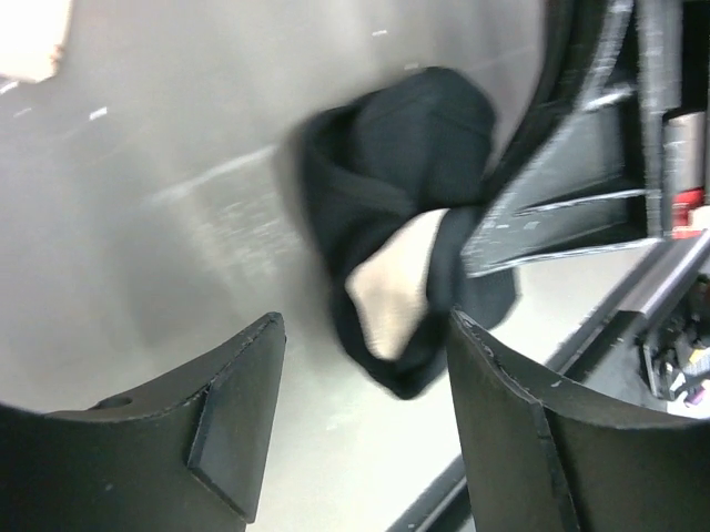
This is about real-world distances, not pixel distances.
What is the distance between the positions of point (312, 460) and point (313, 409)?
0.073 ft

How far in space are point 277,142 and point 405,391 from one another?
0.360ft

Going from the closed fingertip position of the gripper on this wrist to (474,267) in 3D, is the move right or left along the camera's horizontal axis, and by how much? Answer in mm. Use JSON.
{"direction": "right", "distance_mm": 49}

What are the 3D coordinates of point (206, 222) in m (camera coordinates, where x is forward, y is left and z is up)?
(0.150, 0.053, 0.015)

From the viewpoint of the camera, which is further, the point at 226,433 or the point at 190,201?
the point at 190,201

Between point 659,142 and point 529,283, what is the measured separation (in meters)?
0.119

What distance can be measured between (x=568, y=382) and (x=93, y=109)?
0.482 ft

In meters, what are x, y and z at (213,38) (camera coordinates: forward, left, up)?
(0.146, 0.050, 0.078)

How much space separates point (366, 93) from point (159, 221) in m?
0.099

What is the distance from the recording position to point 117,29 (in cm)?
13.0

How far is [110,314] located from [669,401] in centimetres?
44.1

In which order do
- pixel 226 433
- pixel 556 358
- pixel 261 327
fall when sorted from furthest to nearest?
1. pixel 556 358
2. pixel 261 327
3. pixel 226 433

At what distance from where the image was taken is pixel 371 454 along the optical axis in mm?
200

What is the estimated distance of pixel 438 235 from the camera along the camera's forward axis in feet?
0.576

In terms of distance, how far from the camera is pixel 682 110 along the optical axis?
0.149 m

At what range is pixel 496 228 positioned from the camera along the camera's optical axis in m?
0.186

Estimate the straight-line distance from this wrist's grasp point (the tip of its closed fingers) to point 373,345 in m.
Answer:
0.023

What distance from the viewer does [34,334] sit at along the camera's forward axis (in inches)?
4.90

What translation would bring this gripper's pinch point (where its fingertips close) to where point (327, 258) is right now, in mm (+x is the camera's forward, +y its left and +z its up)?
(28, 14, 22)

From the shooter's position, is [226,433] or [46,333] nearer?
[226,433]

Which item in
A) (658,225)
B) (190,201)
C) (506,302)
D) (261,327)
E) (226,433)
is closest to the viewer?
(226,433)

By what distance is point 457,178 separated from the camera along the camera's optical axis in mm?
190

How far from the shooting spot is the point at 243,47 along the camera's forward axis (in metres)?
0.152

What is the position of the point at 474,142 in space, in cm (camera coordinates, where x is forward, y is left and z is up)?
(19.3, -5.1, 5.6)

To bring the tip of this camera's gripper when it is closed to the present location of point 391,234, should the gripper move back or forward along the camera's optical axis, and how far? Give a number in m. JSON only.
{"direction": "forward", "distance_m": 0.021}

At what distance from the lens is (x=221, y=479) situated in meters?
0.086

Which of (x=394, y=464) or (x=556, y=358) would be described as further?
(x=556, y=358)
